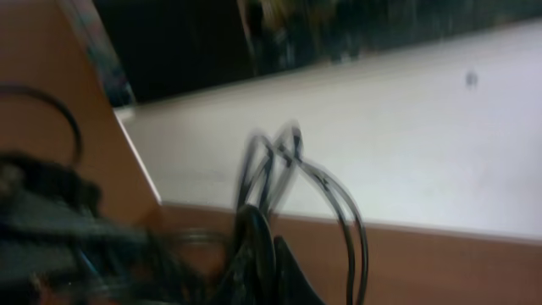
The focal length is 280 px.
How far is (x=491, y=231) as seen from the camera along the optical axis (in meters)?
0.560

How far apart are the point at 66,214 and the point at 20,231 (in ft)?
0.069

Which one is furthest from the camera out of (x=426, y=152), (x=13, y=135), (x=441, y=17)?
(x=13, y=135)

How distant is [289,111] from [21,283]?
565 mm

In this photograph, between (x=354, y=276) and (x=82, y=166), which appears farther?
(x=82, y=166)

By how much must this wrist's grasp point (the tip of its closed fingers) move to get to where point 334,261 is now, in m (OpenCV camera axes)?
(0.146, 0.213, 0.521)

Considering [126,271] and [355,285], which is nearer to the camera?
[126,271]

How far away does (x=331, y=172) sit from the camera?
0.675 m

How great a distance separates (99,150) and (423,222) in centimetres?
98.9

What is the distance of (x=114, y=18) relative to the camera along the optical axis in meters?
0.923

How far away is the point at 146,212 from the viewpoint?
3.523 feet

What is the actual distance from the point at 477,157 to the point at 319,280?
0.391 meters

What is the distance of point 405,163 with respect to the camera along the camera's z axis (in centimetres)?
57.9

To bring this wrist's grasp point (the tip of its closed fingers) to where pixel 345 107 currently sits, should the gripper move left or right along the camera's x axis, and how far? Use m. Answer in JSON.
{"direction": "right", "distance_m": 0.161}

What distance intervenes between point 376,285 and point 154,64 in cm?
91.4

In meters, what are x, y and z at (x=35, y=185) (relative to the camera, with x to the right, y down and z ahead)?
(-0.152, 0.022, 0.178)

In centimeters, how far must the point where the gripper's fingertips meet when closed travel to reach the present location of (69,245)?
12.0

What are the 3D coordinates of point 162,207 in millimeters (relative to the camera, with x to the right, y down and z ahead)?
(-421, 221, 1081)

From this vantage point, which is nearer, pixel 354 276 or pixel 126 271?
pixel 126 271

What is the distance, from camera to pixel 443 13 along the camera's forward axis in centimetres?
47.6

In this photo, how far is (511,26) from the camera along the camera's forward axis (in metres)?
0.430

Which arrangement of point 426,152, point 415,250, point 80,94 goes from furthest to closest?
1. point 80,94
2. point 415,250
3. point 426,152

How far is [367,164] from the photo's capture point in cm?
61.9

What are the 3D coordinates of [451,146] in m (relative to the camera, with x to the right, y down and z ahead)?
(0.347, -0.009, 0.518)

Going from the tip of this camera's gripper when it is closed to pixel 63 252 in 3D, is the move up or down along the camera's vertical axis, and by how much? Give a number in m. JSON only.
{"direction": "down", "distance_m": 0.019}

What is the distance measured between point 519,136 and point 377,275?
35.7 centimetres

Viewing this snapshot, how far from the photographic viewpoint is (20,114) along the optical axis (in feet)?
2.448
